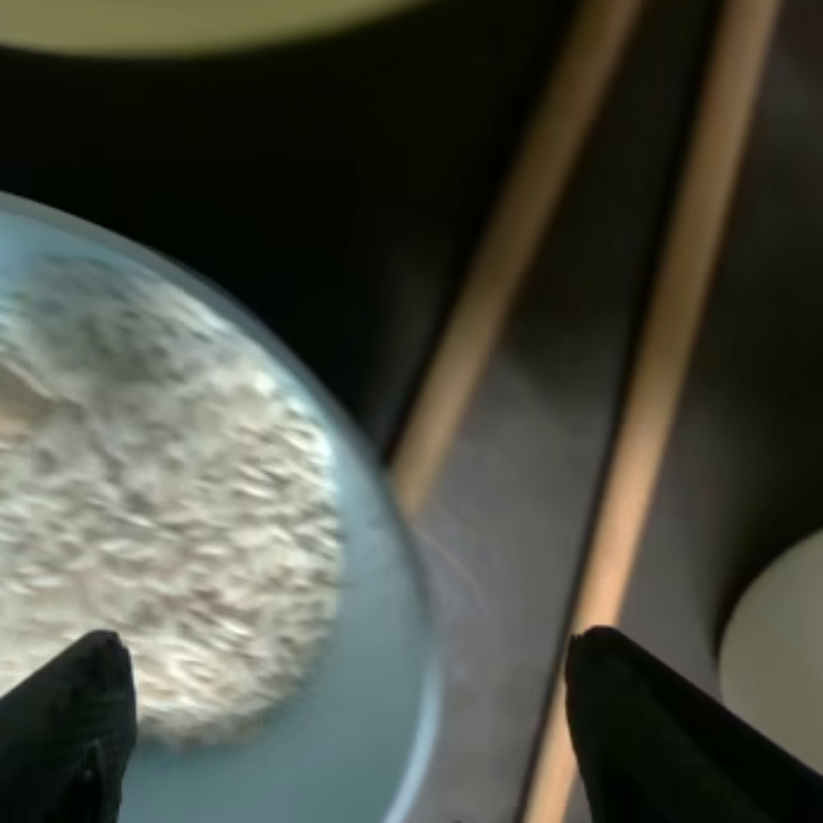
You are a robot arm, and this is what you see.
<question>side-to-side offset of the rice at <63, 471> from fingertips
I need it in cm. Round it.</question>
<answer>5 cm to the left.</answer>
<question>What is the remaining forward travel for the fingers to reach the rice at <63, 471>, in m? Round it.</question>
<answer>About 0.04 m.</answer>
